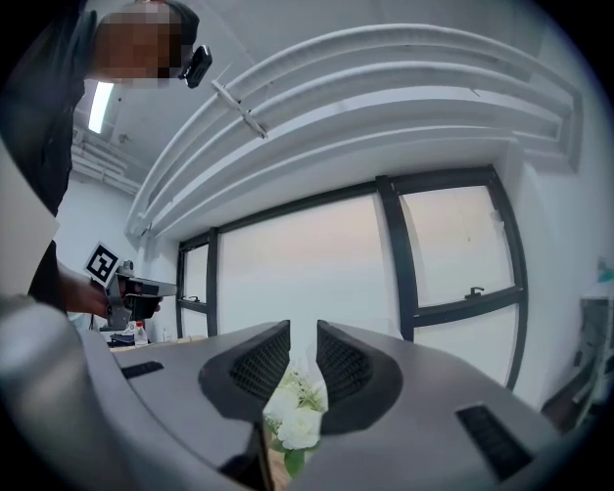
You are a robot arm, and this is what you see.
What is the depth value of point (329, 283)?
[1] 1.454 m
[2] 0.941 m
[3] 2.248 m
2
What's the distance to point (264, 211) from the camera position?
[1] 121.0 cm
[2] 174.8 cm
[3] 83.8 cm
1
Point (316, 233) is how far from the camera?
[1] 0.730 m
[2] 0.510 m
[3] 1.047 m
3
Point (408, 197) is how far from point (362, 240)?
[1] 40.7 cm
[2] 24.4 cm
1
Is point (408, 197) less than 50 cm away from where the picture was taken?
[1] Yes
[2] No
2
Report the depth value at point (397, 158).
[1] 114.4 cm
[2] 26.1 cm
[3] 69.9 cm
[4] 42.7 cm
3
